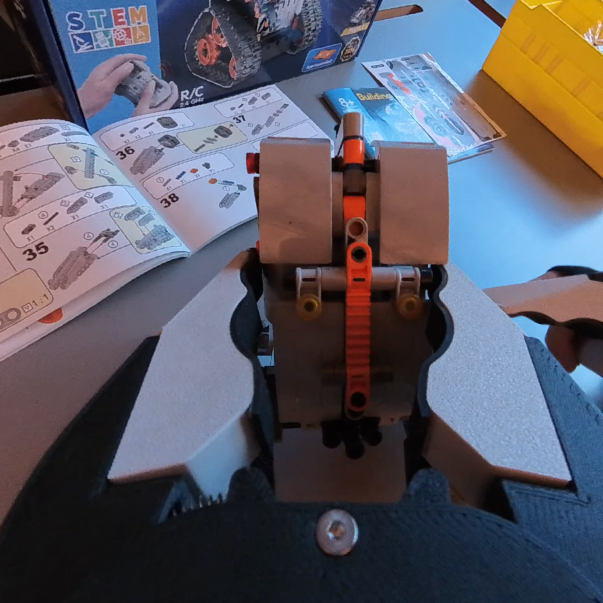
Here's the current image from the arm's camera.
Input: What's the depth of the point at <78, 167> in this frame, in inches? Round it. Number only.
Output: 10
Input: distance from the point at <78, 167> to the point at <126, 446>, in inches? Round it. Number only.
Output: 9
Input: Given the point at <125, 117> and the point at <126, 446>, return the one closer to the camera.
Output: point at <126, 446>
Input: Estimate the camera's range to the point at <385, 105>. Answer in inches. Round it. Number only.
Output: 15
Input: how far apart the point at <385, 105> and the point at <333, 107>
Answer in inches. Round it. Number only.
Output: 3
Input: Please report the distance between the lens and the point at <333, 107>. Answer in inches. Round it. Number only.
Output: 14
